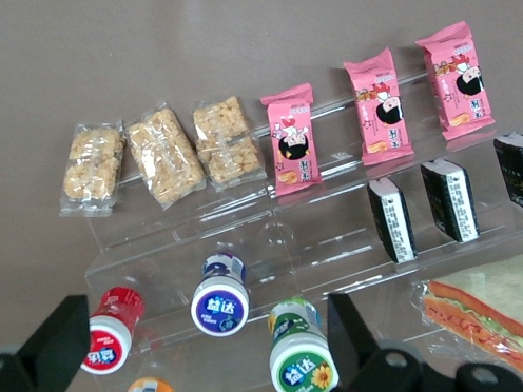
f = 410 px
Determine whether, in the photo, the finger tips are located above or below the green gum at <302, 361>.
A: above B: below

A

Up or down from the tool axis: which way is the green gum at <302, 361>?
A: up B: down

B

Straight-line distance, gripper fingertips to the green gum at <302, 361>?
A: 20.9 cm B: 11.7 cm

A

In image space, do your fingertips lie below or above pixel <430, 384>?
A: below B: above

B

